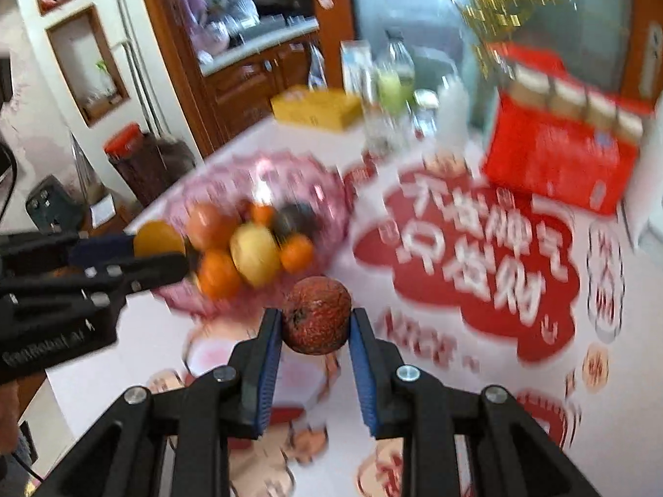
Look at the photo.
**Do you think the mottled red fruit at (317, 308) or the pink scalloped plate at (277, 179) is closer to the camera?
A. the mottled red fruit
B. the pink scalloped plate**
A

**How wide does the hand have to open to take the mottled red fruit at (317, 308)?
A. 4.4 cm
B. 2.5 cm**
B

